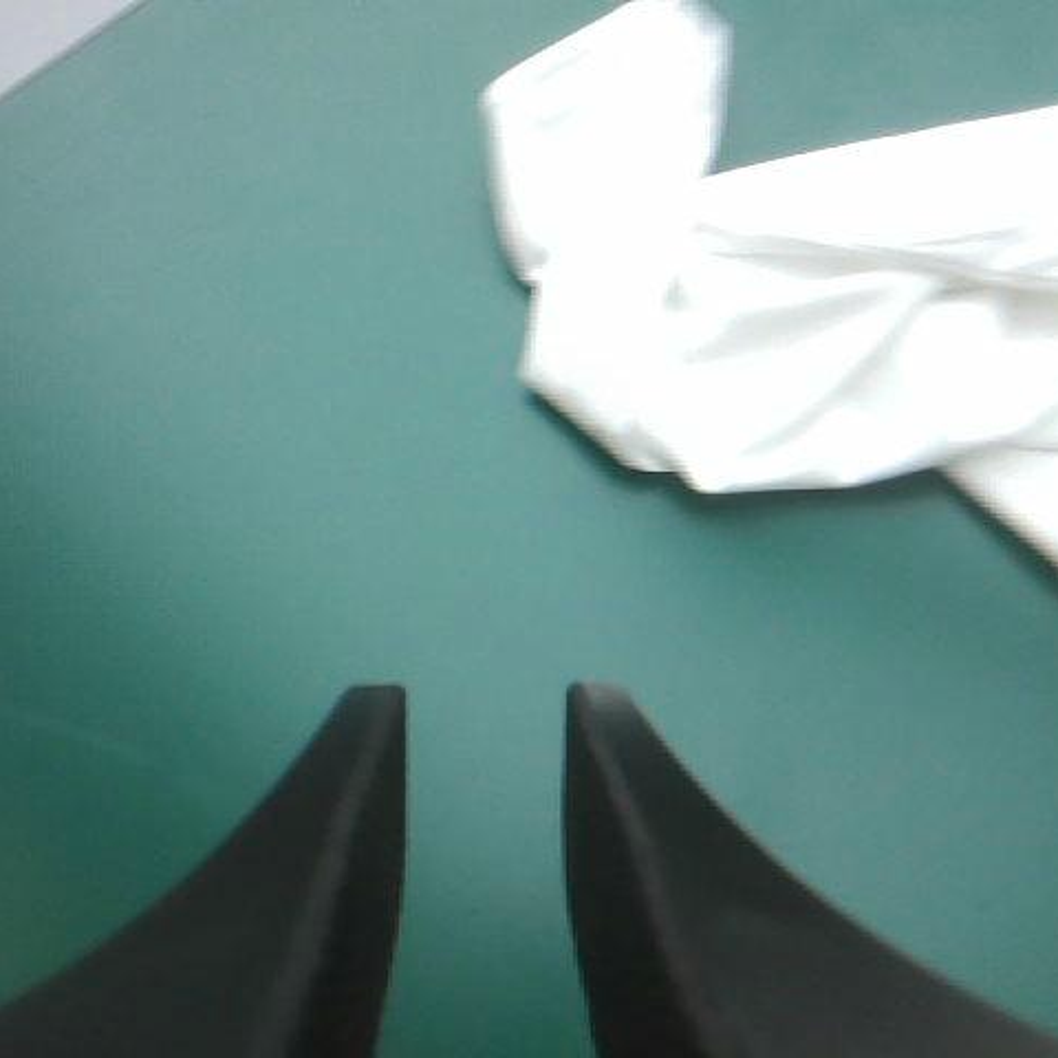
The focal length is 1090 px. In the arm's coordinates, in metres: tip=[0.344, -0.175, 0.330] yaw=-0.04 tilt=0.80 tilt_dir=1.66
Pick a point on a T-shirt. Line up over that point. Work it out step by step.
T-shirt: at (843, 351)
Going straight down, the gripper lands at: (598, 898)
Error right in the image ≈ 0.103 m
Error up in the image ≈ 0.183 m
Image right, in the arm's axes = (cos(yaw), sin(yaw)) = (cos(-0.04), sin(-0.04)) = (0.999, -0.040)
Image up, in the arm's axes = (-sin(yaw), cos(yaw)) = (0.040, 0.999)
Move = error right × image right + error up × image up = 0.103 × (0.999, -0.040) + 0.183 × (0.040, 0.999) = (0.110, 0.179) m
Goal = tip + move = (0.344, -0.175) + (0.110, 0.179) = (0.454, 0.004) m
Distance to move = √(0.110² + 0.179²) = 0.210 m
Lined up before moving (within 0.02 m)? 0.210 ≥ 0.02, so no
